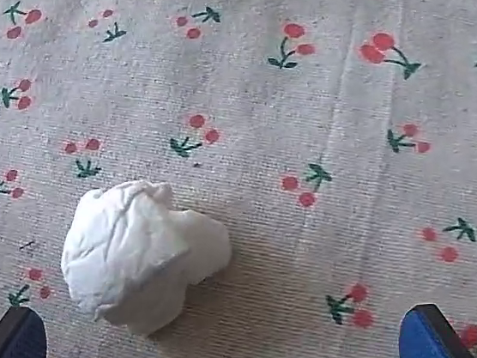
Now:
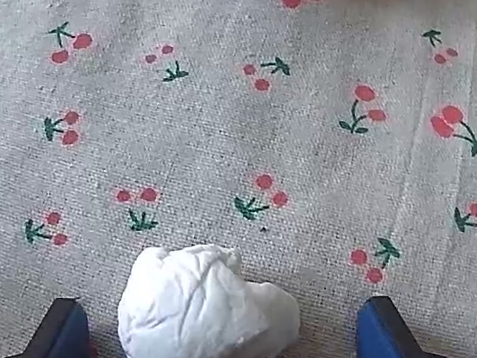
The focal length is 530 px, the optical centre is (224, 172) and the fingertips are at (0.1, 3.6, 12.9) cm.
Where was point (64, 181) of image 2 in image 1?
[20, 141]
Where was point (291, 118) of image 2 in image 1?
[221, 61]
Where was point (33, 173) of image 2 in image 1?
out of view
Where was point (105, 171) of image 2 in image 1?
[55, 128]
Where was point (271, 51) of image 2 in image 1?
[202, 2]
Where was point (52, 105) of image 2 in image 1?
[8, 76]
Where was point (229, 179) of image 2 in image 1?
[164, 122]
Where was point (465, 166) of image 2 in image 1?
[397, 88]
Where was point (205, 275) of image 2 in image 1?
[128, 206]
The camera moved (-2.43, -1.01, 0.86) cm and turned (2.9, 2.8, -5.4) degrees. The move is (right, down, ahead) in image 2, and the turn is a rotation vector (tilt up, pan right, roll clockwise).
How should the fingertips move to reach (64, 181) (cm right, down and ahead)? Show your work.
Match in image 1: (20, 141)
Lens distortion: too large to triangulate
Depth ~ 13.8 cm
Right of the camera = (x - centre x) * depth / focal length = (64 - 224) * 13.8 / 530 = -4.2 cm
Down from the camera = (y - centre y) * depth / focal length = (181 - 172) * 13.8 / 530 = 0.2 cm
Offset = (right, down, depth) - fingertips = (-4.2, 0.2, 13.8) - (0.1, 3.6, 12.9) = (-4.3, -3.4, 0.9) cm
Between the fingers? no
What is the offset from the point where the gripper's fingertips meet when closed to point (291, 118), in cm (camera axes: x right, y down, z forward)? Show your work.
Match in image 1: (221, 61)
Lens distortion: small
Without the rotation = (221, 61) rotated by (-2.9, -2.8, 5.4) degrees = (204, 88)
Shift in x = 204 - 291 = -87 px
Pixels from centre = 204 - 224 = -20 px
Depth = (focal length * move right - pixels from centre * move ahead) / shift = (530 * (-2.43) - (-20) * 0.86) / (-87) = (-1287.9 - (-17.2)) / (-87) = -1270.7 / (-87) = 14.6 cm
Right of the camera = (x - centre x) * depth / focal length = (291 - 224) * 14.6 / 530 = 1.8 cm
Down from the camera = (y - centre y) * depth / focal length = (118 - 172) * 14.6 / 530 = -1.5 cm
Offset = (right, down, depth) - fingertips = (1.8, -1.5, 14.6) - (0.1, 3.6, 12.9) = (1.7, -5.1, 1.7) cm
Between the fingers? no
